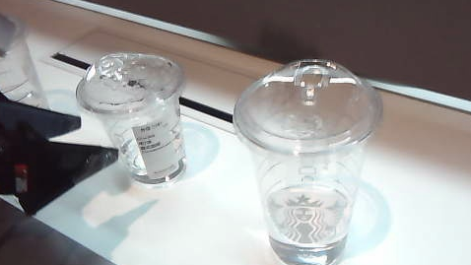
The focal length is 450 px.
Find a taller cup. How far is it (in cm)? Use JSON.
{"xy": [306, 119], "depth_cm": 27.9}
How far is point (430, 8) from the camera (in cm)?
43.5
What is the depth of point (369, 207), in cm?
41.9
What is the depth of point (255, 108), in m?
0.29
